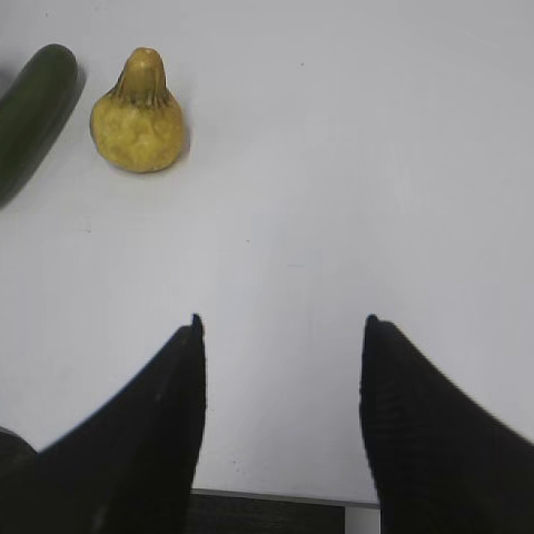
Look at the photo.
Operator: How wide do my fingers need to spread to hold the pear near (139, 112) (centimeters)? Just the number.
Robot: 6.4
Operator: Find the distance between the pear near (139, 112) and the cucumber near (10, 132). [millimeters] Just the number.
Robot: 97
